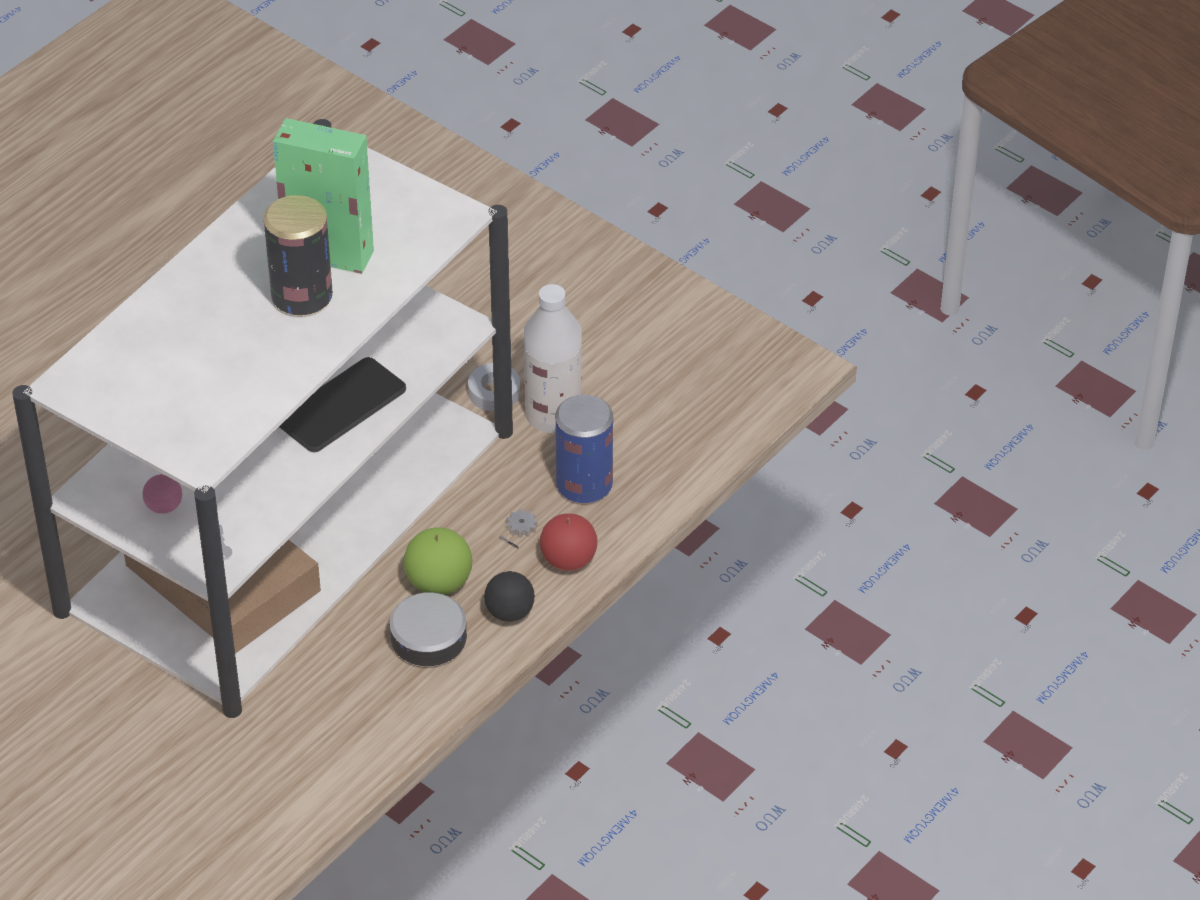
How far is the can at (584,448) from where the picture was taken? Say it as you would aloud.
twelve feet
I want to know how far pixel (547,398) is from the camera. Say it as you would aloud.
thirteen feet
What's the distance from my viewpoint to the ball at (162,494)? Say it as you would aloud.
twelve feet
